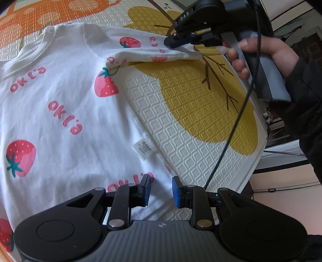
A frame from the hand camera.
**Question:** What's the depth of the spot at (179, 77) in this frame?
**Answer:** approximately 21.9 centimeters

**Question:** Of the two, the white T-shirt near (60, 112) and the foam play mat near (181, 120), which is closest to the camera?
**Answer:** the white T-shirt

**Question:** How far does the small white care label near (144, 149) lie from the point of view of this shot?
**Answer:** approximately 15.4 centimeters

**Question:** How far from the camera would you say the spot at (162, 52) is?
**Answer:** approximately 20.3 centimeters

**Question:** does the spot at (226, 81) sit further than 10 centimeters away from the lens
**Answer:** yes

